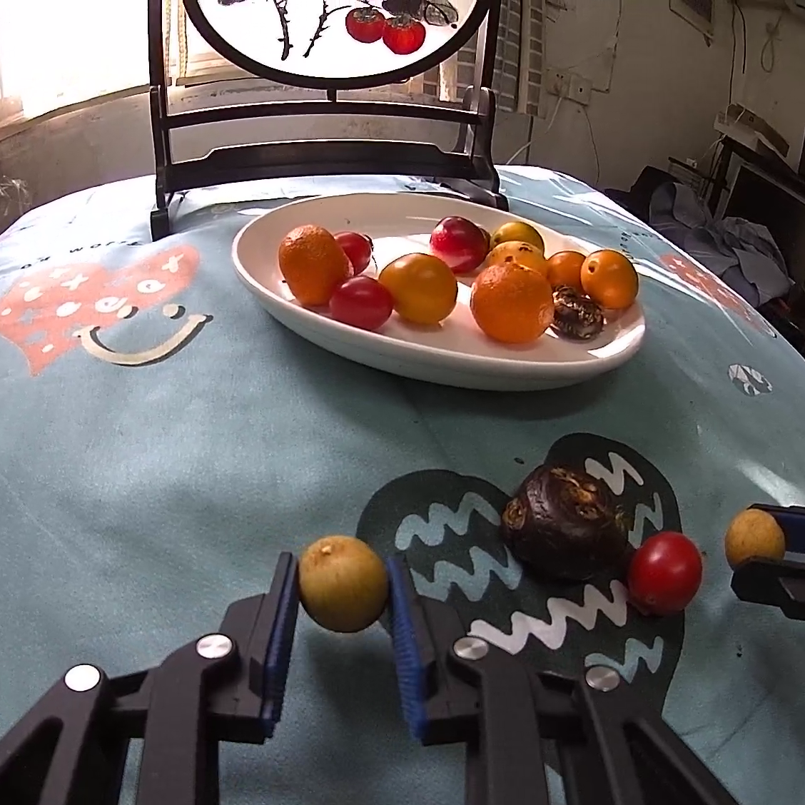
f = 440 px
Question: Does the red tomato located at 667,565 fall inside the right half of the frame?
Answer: yes

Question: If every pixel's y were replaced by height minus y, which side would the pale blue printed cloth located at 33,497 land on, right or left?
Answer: left

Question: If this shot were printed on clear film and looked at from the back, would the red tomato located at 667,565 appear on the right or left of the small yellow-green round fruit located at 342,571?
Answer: left

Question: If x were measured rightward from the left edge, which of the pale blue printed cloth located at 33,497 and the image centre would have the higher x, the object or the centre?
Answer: the centre

